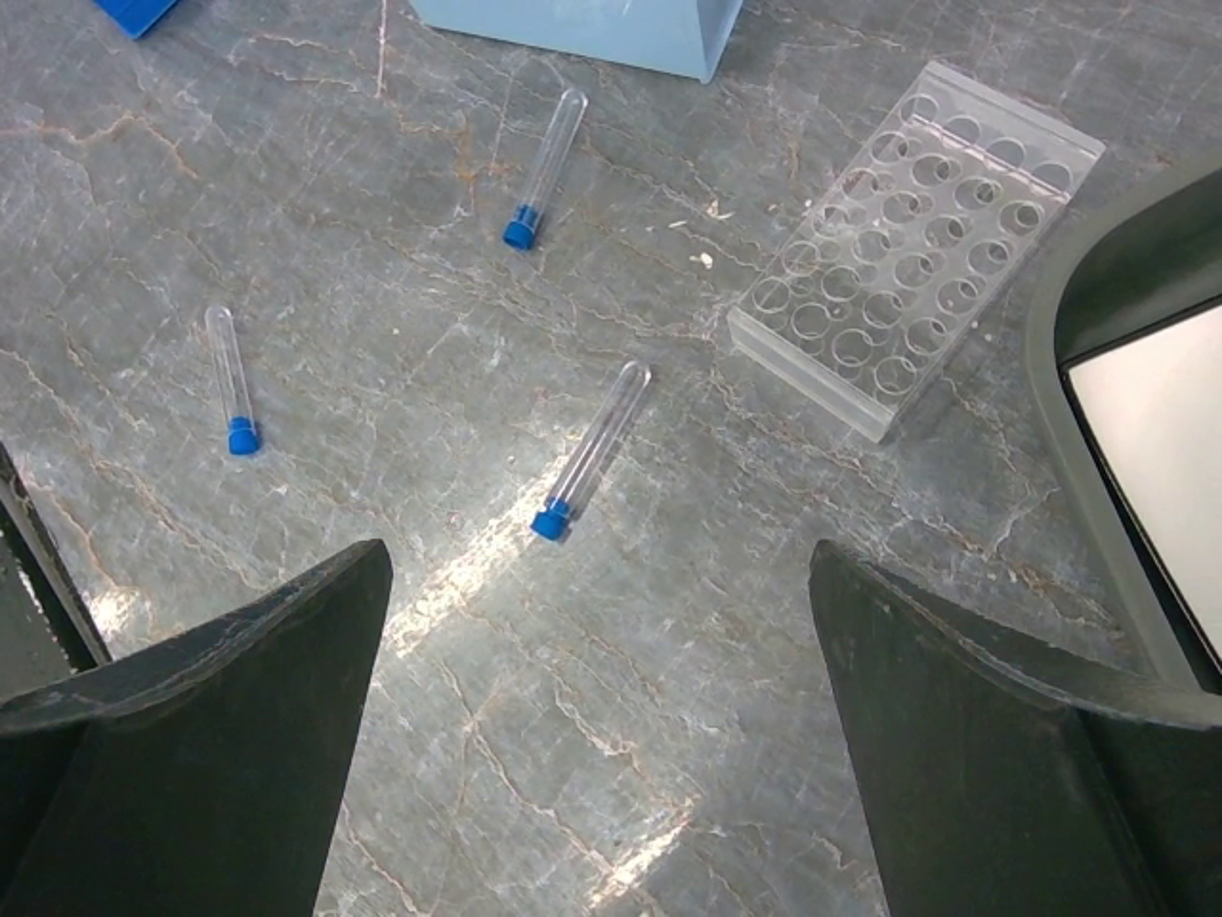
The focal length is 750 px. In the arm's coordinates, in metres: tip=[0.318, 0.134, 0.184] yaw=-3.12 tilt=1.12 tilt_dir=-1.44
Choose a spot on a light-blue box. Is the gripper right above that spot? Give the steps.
Light-blue box: at (673, 37)
Going straight down, the gripper lands at: (693, 605)
Offset right in the image ~ 0.004 m
Offset up in the image ~ 0.247 m
Image right, in the arm's axes = (cos(yaw), sin(yaw)) = (cos(-3.12), sin(-3.12)) = (-1.000, -0.022)
Image up, in the arm's axes = (-sin(yaw), cos(yaw)) = (0.022, -1.000)
Move = offset right * image right + offset up * image up = 0.004 * (-1.000, -0.022) + 0.247 * (0.022, -1.000) = (0.001, -0.247) m
Target = tip + move = (0.318, 0.134) + (0.001, -0.247) = (0.319, -0.113) m
Length of the move = sqrt(0.001**2 + (-0.247)**2) = 0.247 m
Lined up (within 0.02 m)? 0.247 >= 0.02, so no
